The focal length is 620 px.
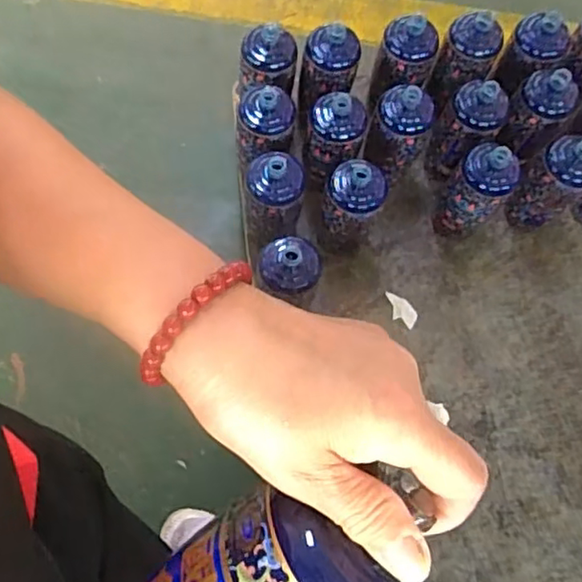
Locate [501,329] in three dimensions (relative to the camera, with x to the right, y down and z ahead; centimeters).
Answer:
(31.6, 5.8, 95.7)

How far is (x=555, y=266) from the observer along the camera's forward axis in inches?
39.40

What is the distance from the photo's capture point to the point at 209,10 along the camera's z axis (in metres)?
1.229

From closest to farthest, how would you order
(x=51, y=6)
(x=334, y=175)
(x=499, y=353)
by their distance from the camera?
(x=334, y=175) < (x=499, y=353) < (x=51, y=6)

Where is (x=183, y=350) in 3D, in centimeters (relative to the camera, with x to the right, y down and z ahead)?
(-3.9, 2.2, 22.2)

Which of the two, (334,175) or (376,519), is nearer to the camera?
(376,519)

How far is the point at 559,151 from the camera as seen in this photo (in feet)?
2.919

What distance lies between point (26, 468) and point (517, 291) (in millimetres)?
802

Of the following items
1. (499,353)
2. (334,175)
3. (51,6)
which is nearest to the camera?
(334,175)

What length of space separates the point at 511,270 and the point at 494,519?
14.64 inches

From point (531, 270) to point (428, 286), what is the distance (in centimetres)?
16.7

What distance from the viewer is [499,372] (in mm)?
938

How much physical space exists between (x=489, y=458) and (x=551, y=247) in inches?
13.88

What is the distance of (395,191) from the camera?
0.997m

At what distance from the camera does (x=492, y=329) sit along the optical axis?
3.134ft

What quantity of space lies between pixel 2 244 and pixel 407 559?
0.650 ft

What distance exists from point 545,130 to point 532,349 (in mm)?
322

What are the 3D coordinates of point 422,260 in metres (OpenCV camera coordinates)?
(0.203, -0.047, 0.982)

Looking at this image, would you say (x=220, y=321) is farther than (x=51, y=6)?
No

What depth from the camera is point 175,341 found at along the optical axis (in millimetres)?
222

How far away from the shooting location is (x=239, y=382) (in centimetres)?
21.5

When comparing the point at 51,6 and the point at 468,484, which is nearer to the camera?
the point at 468,484

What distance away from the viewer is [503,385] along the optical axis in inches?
36.65
